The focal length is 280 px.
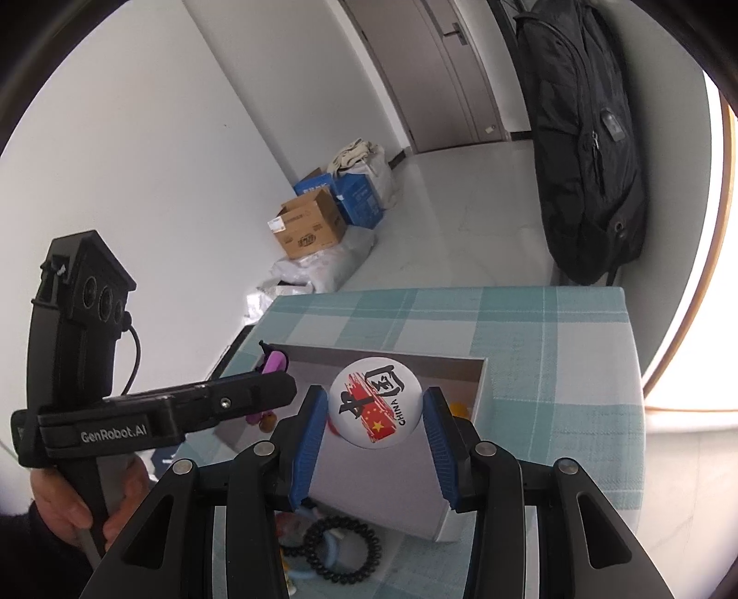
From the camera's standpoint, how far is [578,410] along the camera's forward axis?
0.485ft

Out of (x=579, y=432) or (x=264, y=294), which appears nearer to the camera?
(x=579, y=432)

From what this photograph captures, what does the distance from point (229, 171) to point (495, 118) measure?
6.404ft

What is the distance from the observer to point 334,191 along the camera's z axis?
1191 mm

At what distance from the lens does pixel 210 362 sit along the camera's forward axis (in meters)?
0.995

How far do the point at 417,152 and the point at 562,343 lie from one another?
254.3 cm

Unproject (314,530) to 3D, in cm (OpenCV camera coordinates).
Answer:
(-4.0, 13.4, 14.2)

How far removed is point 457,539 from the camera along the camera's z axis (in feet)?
0.390

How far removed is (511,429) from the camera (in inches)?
6.43

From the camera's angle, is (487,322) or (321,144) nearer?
(487,322)

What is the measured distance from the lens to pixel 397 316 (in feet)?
0.943

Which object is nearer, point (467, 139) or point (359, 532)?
point (359, 532)

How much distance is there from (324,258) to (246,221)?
1.280 ft

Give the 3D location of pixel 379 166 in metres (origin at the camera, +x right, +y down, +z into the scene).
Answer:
(0.016, -0.836, 1.388)

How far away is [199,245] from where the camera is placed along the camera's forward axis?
0.914 metres

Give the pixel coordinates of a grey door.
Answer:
(442, 73)

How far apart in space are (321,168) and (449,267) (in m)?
1.003

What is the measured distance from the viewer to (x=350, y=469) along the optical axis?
0.187 meters
